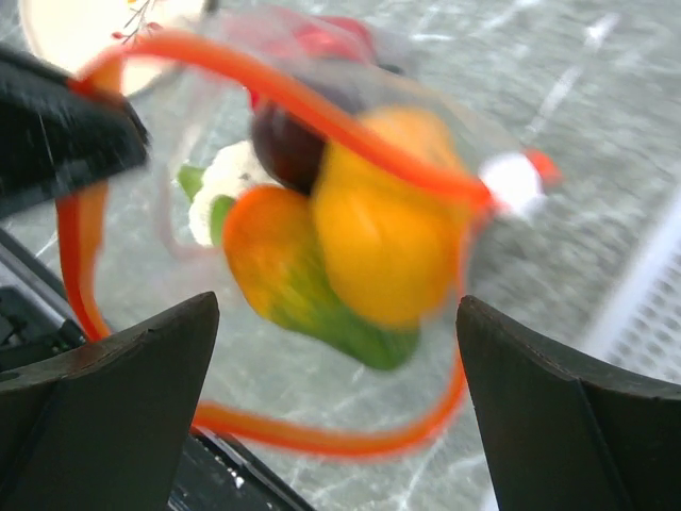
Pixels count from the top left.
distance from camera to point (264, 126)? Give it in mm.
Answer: around 205 millimetres
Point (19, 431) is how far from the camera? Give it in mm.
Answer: around 62 millimetres
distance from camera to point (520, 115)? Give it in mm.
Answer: around 292 millimetres
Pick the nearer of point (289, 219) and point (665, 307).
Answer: point (289, 219)
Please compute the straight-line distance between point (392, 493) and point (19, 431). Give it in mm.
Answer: around 324 millimetres
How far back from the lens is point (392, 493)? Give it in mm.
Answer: around 329 millimetres
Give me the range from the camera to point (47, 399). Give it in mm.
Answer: around 68 millimetres
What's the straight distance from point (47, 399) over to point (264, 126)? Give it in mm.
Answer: around 162 millimetres
